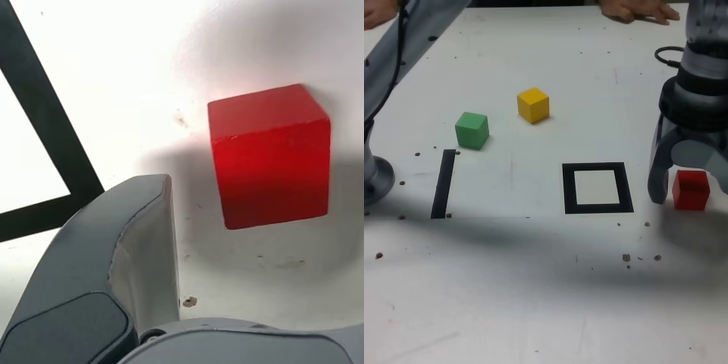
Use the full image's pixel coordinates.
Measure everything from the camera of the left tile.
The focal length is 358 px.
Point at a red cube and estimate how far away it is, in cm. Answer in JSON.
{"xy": [270, 155], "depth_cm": 12.3}
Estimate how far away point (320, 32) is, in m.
0.136
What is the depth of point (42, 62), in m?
0.149
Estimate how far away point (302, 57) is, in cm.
14.1
